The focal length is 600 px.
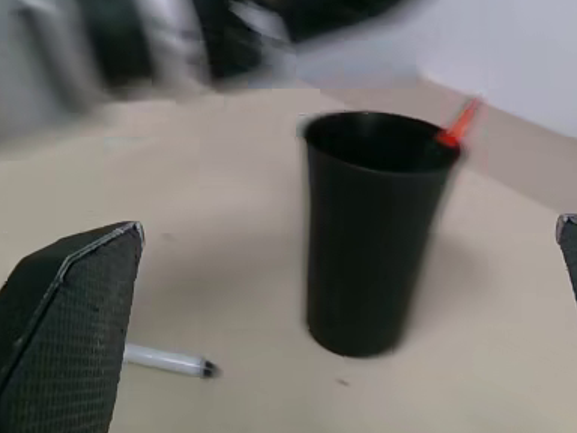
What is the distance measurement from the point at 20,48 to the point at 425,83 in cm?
68.5

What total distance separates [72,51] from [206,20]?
0.046 m

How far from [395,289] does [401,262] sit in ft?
0.053

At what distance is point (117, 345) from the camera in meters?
0.089

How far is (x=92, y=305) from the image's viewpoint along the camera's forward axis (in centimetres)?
8.0

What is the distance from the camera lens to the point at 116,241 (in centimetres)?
9.2

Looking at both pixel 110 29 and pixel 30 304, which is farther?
pixel 110 29

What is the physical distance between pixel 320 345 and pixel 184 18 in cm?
19.1

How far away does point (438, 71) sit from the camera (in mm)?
779

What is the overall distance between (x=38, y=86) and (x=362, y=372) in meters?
0.205

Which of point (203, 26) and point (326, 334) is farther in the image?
point (326, 334)

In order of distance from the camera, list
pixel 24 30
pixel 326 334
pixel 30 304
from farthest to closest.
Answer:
pixel 326 334, pixel 24 30, pixel 30 304

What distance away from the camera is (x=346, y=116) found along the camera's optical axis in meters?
0.323

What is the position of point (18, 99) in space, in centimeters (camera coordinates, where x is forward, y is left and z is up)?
(19.3, 8.8, 3.8)

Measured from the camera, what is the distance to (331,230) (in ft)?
0.934

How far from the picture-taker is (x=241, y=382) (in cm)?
29.4

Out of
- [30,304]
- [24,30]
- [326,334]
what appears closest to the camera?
[30,304]

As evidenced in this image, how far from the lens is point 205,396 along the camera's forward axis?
0.932 feet

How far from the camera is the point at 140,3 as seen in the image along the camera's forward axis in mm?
195

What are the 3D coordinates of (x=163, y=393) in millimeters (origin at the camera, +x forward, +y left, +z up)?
(284, 60, -84)

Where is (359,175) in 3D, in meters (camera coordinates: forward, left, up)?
(0.260, -0.031, 0.018)

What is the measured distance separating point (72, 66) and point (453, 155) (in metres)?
0.183
